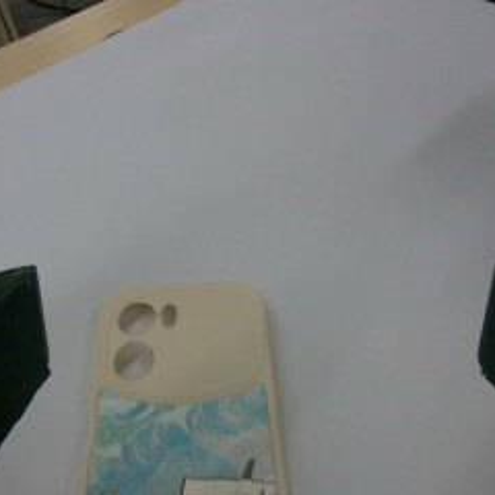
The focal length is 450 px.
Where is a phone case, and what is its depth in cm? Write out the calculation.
Pixel: (188, 397)
Edges: (91, 388), (275, 388)
Apparent span = 275 - 91 = 184 px
Real span ≈ 8.3 cm
Depth = focal length × real span / apparent span = 450 × 8.3 / 184 = 20.3 cm
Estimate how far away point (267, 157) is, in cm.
30.1
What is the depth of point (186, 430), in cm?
18.7
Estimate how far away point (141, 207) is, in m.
0.274
